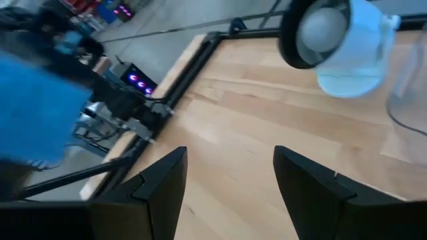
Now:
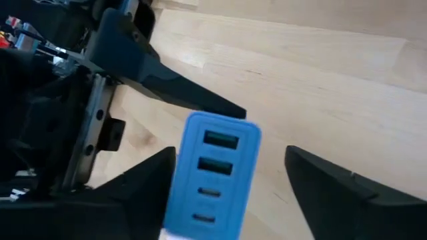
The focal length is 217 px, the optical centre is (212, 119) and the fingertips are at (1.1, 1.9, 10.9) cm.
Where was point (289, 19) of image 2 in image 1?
[276, 120]
